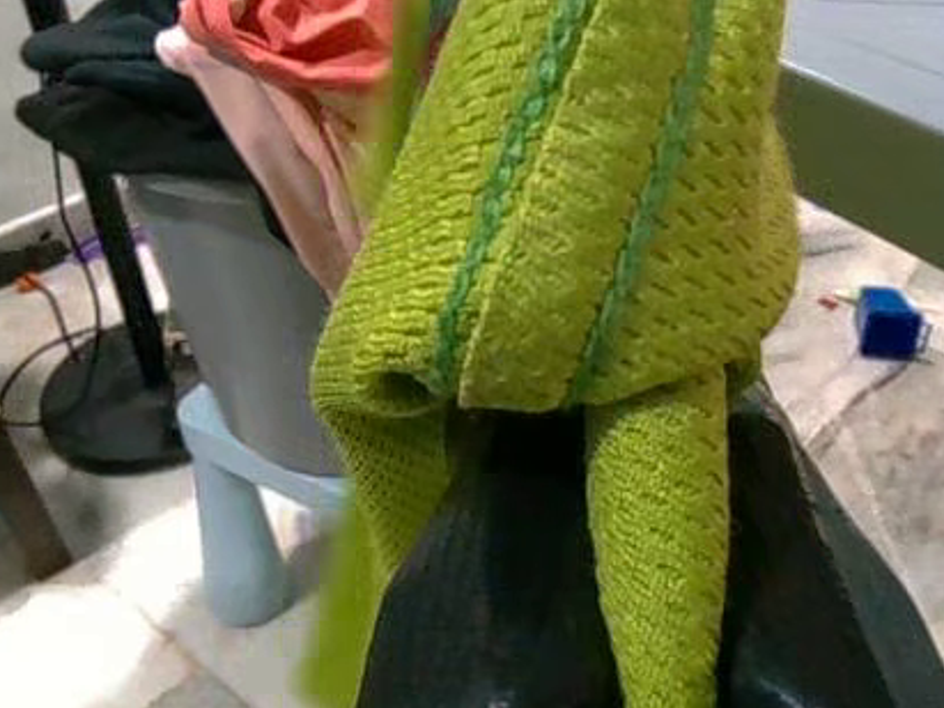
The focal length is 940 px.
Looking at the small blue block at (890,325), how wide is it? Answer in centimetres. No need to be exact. 9 centimetres
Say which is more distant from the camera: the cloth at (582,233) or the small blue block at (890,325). The small blue block
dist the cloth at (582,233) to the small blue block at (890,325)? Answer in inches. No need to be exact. 53 inches
